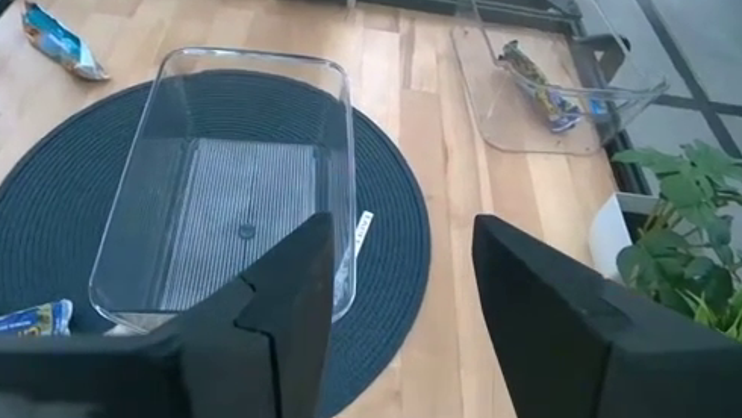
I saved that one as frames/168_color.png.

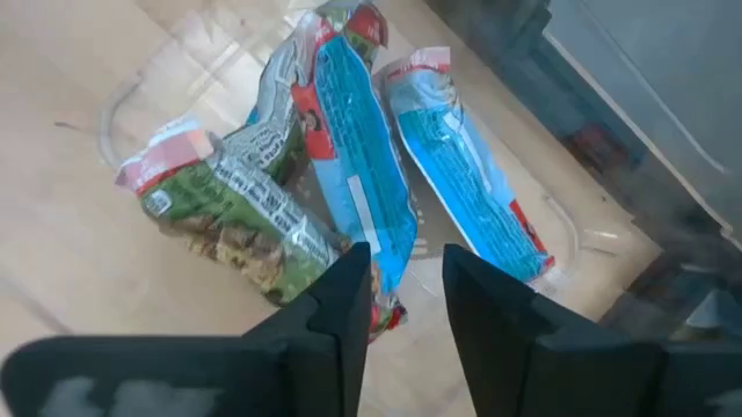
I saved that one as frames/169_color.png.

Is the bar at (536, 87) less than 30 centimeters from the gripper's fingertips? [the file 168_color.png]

no

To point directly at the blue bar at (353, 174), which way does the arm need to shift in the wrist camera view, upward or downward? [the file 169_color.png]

The gripper, to aim squarely at the blue bar at (353, 174), must move in the image up.

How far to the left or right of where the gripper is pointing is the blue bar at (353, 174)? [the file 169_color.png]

The side offset from the fingertips to the blue bar at (353, 174) works out to 1.8 centimeters left.

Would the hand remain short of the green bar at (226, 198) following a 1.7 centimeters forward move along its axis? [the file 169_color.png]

yes

